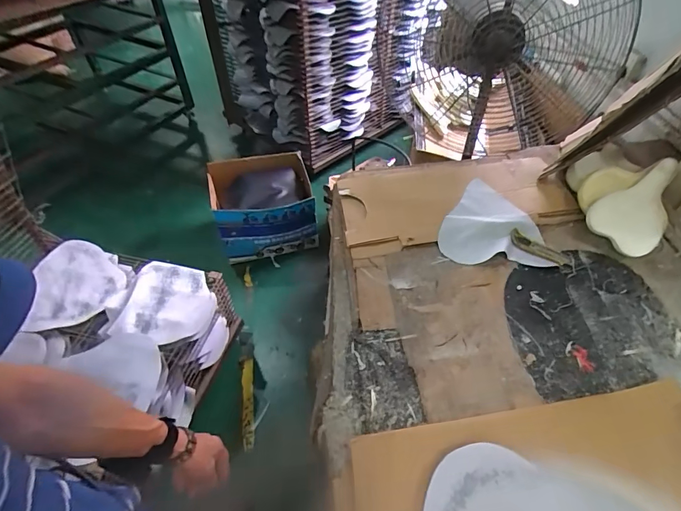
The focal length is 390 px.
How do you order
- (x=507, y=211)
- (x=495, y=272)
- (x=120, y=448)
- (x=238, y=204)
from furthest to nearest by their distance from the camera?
(x=238, y=204)
(x=507, y=211)
(x=495, y=272)
(x=120, y=448)

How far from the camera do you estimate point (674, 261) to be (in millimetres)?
870

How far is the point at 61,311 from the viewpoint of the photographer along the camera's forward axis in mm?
1334

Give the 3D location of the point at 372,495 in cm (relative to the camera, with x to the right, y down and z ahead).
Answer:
(5.5, 39.4, 64.6)

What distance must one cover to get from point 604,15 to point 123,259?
1.697 m

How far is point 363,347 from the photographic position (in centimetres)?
80.1

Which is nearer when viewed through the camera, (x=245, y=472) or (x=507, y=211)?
(x=507, y=211)

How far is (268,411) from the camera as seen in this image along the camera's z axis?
4.992 ft

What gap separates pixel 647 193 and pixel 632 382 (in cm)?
44.2

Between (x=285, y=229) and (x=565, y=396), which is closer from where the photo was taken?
(x=565, y=396)

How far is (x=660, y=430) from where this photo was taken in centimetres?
61.4

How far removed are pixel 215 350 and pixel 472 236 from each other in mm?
968

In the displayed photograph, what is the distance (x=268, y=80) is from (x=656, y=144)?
6.051 feet

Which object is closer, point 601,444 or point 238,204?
point 601,444

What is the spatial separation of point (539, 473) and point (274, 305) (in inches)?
56.01

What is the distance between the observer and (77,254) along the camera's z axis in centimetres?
149.8

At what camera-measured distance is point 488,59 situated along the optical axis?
1.143 m

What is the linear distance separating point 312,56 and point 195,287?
4.145 feet

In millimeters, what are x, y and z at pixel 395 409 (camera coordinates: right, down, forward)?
(104, 283, 718)

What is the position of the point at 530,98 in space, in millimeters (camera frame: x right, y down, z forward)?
(597, -493, 1169)

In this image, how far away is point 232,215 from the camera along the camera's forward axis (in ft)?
5.854

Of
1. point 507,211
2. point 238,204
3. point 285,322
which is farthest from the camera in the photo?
point 238,204

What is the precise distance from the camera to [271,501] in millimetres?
1186
